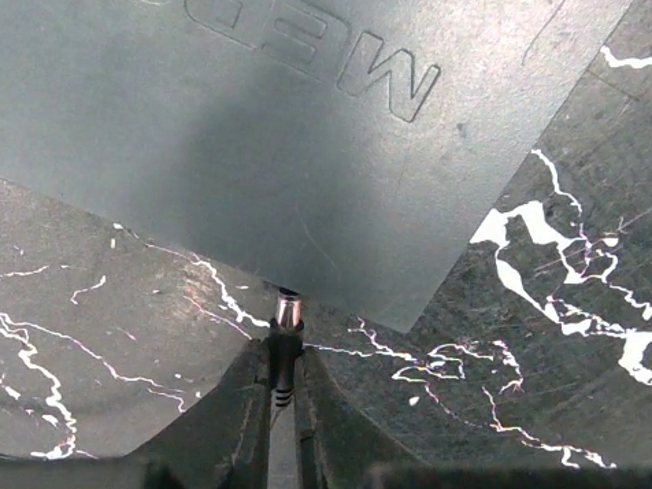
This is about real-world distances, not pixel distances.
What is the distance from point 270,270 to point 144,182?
32mm

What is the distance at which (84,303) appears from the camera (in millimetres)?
159

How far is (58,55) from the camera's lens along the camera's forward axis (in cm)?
10.5

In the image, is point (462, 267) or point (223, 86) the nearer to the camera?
point (223, 86)

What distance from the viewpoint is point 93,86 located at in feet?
0.354

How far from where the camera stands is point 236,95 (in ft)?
0.364

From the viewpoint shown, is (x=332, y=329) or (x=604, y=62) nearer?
(x=604, y=62)

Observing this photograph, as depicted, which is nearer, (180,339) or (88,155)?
(88,155)

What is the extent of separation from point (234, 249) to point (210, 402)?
0.037m

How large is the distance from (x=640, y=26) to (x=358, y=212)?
74 millimetres

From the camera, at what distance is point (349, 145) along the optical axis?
11.6cm

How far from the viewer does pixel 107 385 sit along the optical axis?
6.79 inches

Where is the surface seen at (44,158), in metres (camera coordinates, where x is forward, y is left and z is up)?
(0.113, 0.055, 0.017)

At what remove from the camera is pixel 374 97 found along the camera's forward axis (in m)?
0.113

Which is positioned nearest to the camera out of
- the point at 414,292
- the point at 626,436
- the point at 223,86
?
the point at 223,86

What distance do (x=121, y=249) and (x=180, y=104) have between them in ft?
0.184

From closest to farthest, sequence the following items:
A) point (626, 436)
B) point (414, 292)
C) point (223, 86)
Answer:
point (223, 86), point (414, 292), point (626, 436)

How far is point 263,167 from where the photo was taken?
0.385ft

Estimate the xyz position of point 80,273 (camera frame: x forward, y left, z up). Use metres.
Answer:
(0.154, 0.066, -0.008)

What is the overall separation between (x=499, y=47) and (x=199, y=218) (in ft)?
0.215

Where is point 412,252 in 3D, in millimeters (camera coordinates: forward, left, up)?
(128, -18, -2)

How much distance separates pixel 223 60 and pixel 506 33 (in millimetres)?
50

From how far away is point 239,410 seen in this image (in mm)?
95
